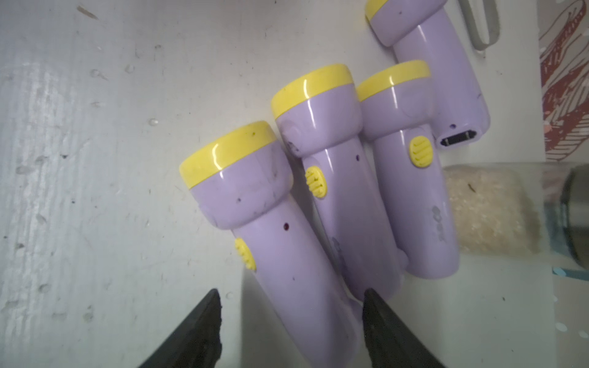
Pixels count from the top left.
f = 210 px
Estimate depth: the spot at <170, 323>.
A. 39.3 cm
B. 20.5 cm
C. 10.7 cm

C. 10.7 cm

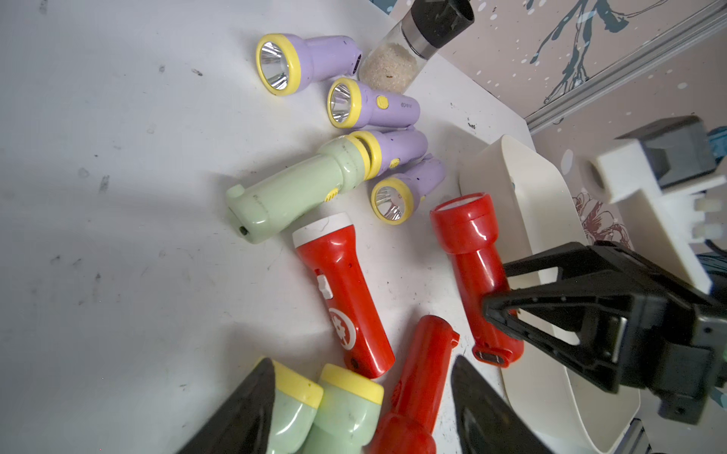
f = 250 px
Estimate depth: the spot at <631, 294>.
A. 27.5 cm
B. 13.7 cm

B. 13.7 cm

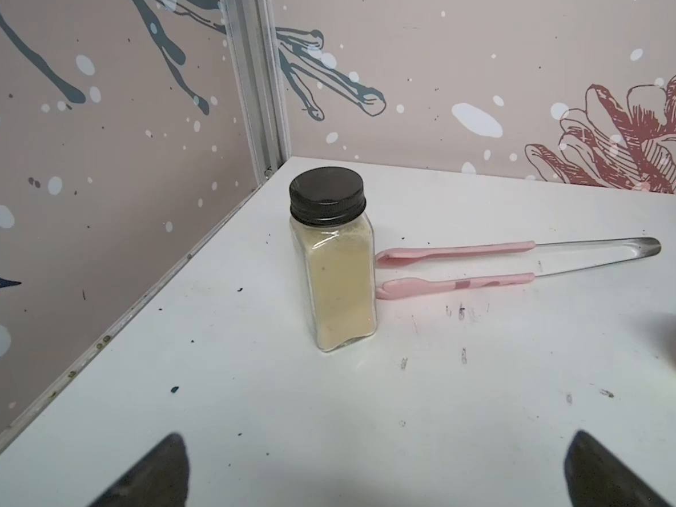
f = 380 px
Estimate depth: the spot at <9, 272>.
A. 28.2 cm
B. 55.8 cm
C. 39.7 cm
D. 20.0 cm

A. 28.2 cm

